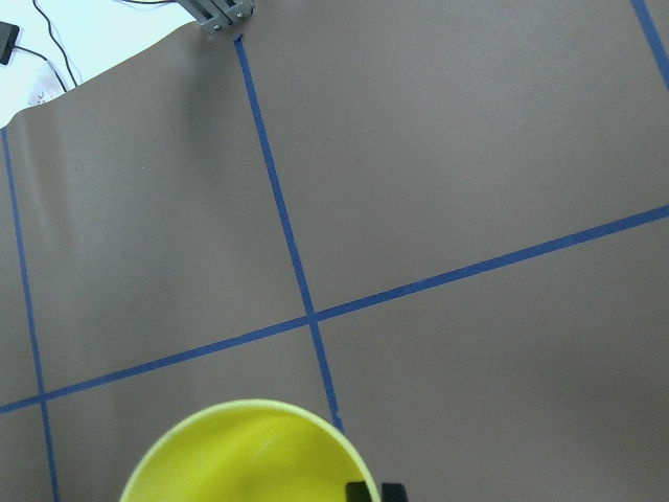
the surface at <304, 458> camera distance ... 0.21 m
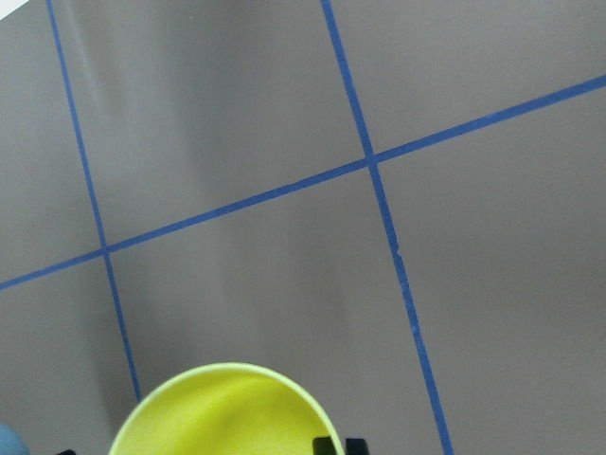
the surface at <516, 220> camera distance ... 0.43 m
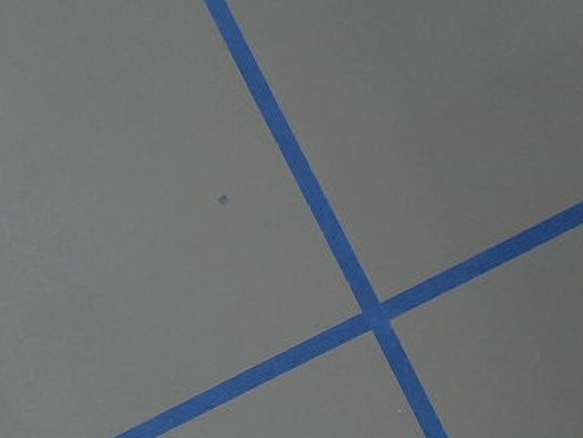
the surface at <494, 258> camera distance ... 0.37 m
